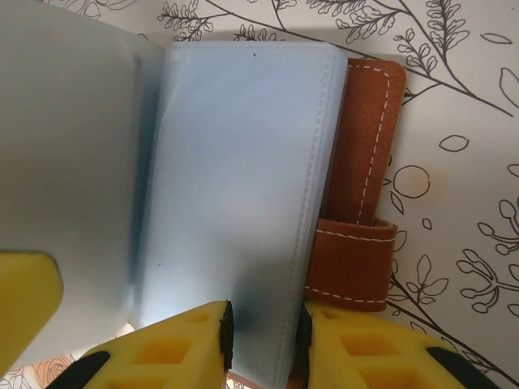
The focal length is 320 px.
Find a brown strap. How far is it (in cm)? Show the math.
Pixel: (352, 254)
Edge pixels: (343, 306), (384, 61)
Apparent span = √((384 - 343)² + (306 - 61)²) = 248 px
Actual span ≈ 6.3 cm
Distance = focal length × actual span / apparent span = 320 × 6.3 / 248 = 8.1 cm
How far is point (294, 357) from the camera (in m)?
0.086
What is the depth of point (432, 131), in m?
0.082
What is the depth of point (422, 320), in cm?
8.4
